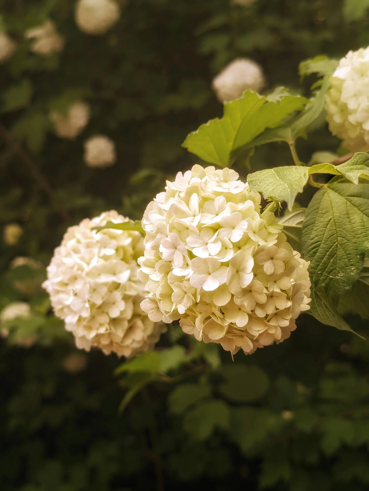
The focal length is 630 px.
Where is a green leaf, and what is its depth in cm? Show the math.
Pixel: (239, 126)
Edges: (190, 151), (303, 97)
Size in the image = √((303 - 190)² + (151 - 97)²) = 125 px
Real size ≈ 5.2 cm
Depth = focal length · real size / size in the image = 630 · 5.2 / 125 = 26.2 cm
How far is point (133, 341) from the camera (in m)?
0.27
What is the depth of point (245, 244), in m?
0.21
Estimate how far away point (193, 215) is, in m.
0.21
